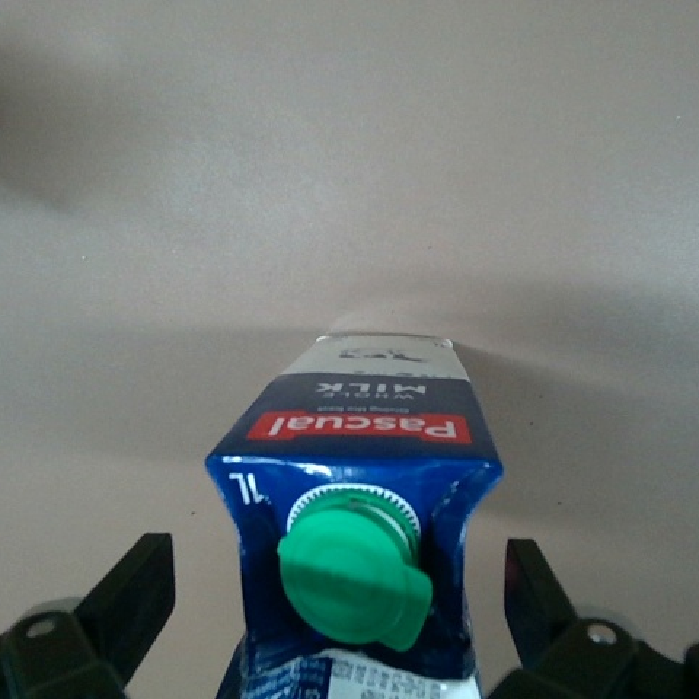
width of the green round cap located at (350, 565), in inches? 1.3
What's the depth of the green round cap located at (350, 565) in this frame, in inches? 4.8
